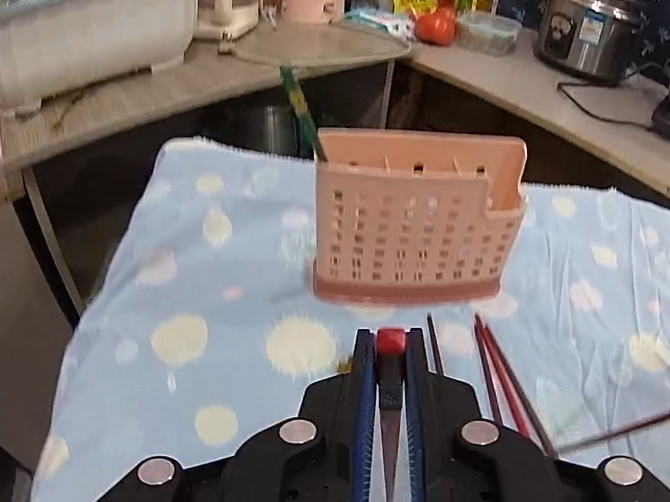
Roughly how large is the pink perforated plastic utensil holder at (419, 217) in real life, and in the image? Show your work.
Real size ≈ 17.8 cm
Opposite edges: (315, 215), (521, 220)
Size in pixels = √((521 - 315)² + (220 - 215)²) = 206 px
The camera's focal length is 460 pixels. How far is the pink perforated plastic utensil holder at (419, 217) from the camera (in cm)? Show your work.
Distance = focal length · real size / size in pixels = 460 · 17.8 / 206 = 39.7 cm
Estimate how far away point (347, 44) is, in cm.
87.3
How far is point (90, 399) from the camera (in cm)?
29.7
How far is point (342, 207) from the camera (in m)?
0.366
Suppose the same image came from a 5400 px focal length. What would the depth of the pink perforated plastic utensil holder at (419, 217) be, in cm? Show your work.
Distance = focal length · real size / size in pixels = 5400 · 17.8 / 206 = 466.6 cm
